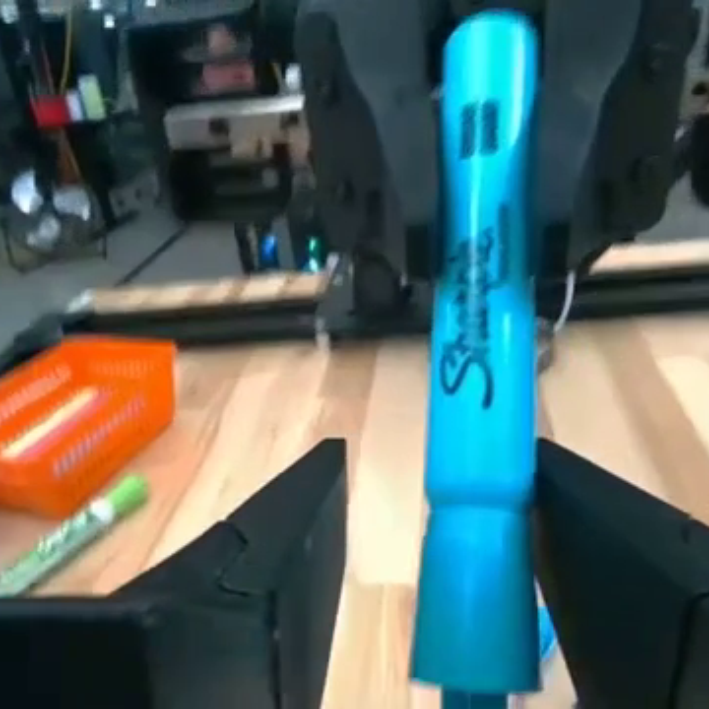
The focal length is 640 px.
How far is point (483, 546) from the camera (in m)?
0.09
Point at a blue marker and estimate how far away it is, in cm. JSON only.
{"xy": [475, 652], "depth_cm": 8.4}
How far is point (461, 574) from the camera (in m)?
0.09
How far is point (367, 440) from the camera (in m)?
0.45
